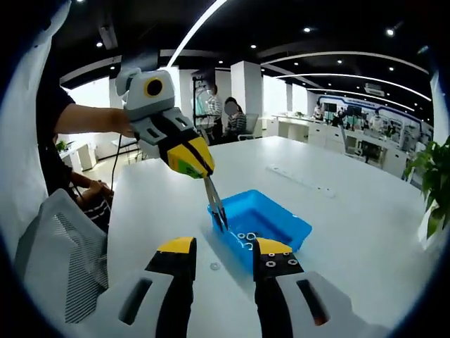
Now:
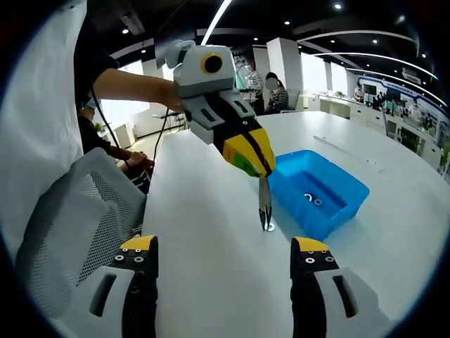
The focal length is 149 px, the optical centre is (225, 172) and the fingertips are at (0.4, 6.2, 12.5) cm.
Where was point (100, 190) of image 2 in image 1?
[67, 230]
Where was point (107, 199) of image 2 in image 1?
[74, 238]
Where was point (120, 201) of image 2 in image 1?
[85, 240]
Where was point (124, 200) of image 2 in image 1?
[88, 239]
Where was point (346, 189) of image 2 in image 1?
[290, 227]
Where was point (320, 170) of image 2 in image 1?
[265, 208]
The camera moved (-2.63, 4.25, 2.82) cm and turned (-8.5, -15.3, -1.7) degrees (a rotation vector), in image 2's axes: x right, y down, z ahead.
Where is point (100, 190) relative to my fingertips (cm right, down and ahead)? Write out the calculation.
Same point in image 1: (67, 230)
Lens distortion: too large to triangulate
Estimated depth ≈ 20.6 cm
Right of the camera ≈ -23.6 cm
Down from the camera ≈ 3.5 cm
From the fingertips = (right, down, depth) − fingertips = (-23.6, 3.5, 20.6) − (0.4, 6.2, 12.5) = (-24.0, -2.7, 8.1) cm
Would closing now pinch that exact spot? no
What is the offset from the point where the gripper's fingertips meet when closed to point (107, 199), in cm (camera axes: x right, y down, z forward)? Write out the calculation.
Same point in image 1: (74, 238)
Lens distortion: too large to triangulate
Estimated depth ≈ 20.9 cm
Right of the camera ≈ -22.1 cm
Down from the camera ≈ 5.1 cm
From the fingertips = (right, down, depth) − fingertips = (-22.1, 5.1, 20.9) − (0.4, 6.2, 12.5) = (-22.5, -1.1, 8.4) cm
Would closing now pinch that exact spot? no
